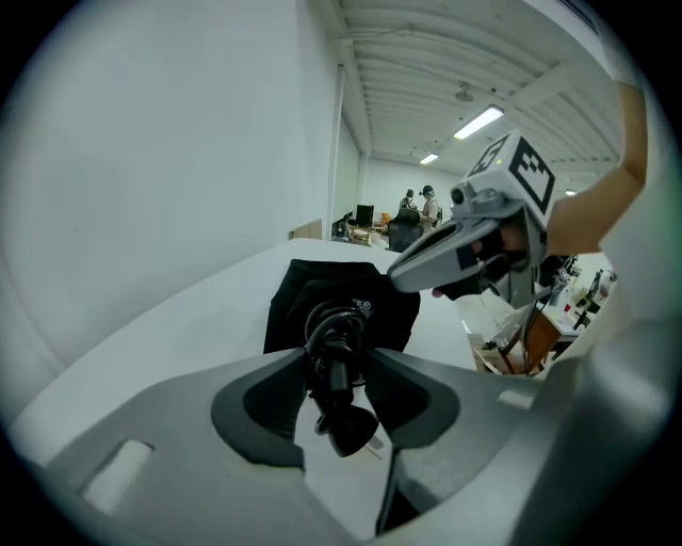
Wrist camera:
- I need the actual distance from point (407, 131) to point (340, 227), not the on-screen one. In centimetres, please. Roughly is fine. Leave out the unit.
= 257
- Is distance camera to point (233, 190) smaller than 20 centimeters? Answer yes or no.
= No
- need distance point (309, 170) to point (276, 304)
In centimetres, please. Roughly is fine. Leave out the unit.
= 111
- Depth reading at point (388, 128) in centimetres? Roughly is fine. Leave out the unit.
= 265
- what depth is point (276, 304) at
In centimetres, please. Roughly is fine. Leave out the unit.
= 30
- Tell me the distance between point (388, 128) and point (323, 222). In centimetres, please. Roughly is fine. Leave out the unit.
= 296
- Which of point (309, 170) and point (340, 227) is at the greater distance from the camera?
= point (340, 227)
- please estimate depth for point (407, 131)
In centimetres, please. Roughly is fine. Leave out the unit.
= 260
